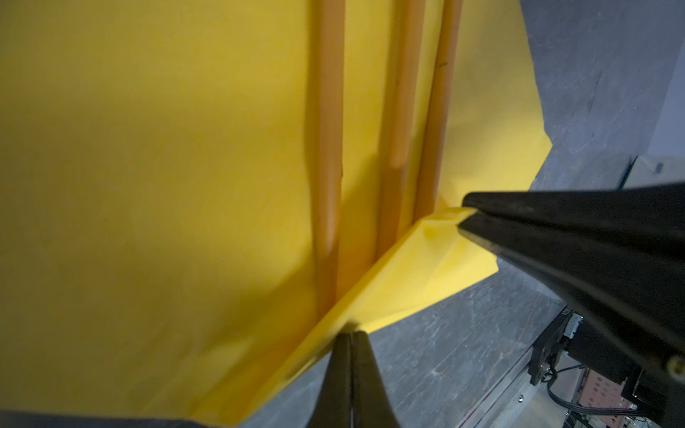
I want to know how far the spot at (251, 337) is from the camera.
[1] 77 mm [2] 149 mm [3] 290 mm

[1]

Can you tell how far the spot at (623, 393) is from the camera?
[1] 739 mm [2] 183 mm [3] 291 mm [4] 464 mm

[3]

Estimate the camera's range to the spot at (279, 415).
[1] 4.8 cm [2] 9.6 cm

[2]

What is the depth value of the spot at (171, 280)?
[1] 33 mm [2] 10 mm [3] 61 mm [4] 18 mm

[3]

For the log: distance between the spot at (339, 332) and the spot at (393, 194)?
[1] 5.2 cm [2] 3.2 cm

[1]

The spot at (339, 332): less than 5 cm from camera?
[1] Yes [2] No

[2]

